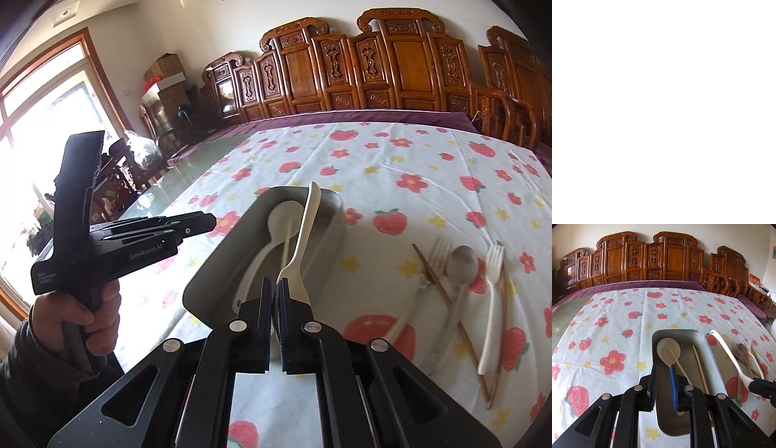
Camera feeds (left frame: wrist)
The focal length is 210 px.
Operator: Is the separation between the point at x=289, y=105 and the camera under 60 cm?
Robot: no
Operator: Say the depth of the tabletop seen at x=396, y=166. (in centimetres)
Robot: about 34.0 cm
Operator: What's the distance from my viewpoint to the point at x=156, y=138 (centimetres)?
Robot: about 153.2 cm
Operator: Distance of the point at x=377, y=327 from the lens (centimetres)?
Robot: about 17.4 cm
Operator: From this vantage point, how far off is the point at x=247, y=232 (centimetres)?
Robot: about 29.0 cm
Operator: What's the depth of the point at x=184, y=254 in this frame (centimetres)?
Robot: about 35.5 cm
